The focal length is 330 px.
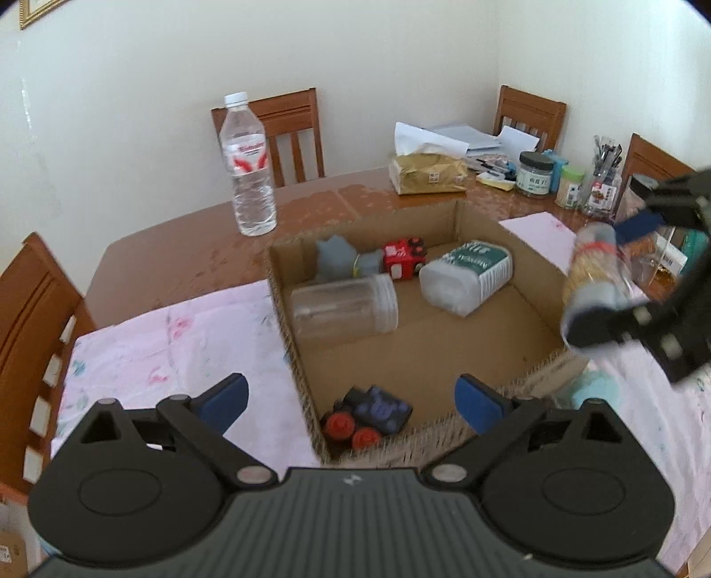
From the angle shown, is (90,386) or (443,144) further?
(443,144)

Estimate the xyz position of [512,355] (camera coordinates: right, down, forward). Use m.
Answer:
(0.147, 0.051, 0.276)

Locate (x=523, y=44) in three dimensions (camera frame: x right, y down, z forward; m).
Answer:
(0.773, -1.148, 1.004)

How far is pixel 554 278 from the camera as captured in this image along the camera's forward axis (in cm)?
27.2

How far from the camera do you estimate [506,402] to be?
0.10 m

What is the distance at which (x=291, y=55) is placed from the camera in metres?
0.95

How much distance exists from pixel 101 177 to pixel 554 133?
70.45 inches

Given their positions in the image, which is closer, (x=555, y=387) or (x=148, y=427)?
(x=148, y=427)

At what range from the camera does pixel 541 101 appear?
104.1 cm

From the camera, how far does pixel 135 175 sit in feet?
3.24

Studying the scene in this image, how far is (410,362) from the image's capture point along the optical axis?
0.28m

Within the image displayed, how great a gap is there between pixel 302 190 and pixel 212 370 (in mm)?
418

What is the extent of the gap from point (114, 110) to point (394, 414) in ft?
4.24

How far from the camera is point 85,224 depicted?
3.252ft

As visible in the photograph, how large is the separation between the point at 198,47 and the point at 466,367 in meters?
1.24

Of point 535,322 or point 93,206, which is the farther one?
point 93,206

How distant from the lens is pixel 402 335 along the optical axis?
0.30m

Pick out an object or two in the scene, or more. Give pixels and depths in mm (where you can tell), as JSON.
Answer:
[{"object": "red toy car", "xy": [402, 260], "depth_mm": 351}, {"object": "clear empty jar", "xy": [345, 307]}, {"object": "cardboard box", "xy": [485, 231], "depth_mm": 360}, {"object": "green label", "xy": [481, 257], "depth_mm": 308}, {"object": "water bottle", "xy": [247, 165]}, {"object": "brown counter", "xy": [178, 249], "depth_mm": 488}]
